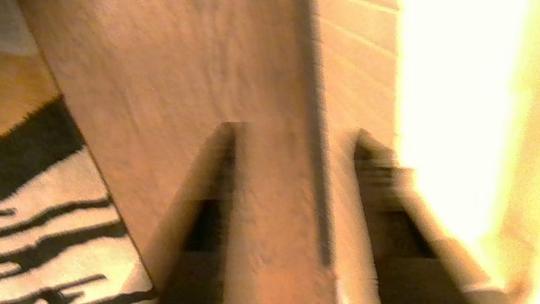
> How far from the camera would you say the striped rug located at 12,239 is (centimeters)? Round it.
58 centimeters
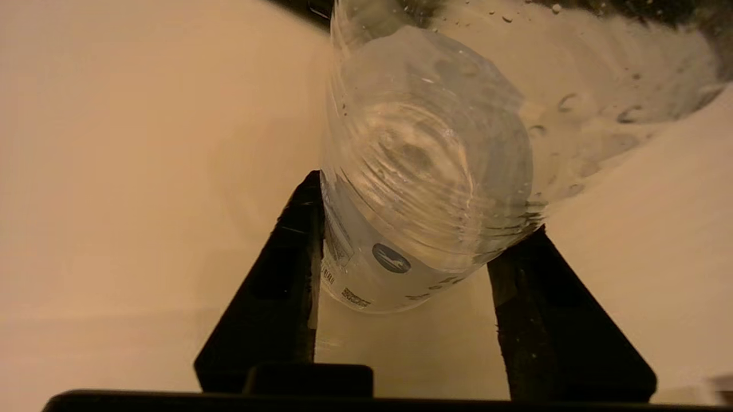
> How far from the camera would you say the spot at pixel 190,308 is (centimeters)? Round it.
13 centimeters
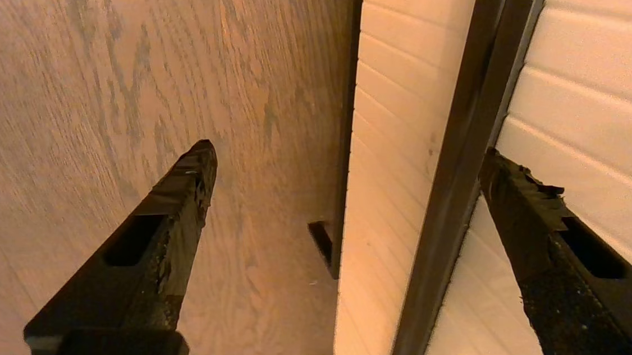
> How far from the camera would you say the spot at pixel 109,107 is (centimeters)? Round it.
36 centimeters
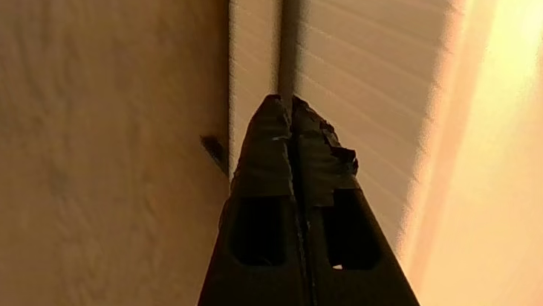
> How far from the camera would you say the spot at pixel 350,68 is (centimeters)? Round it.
34 centimeters
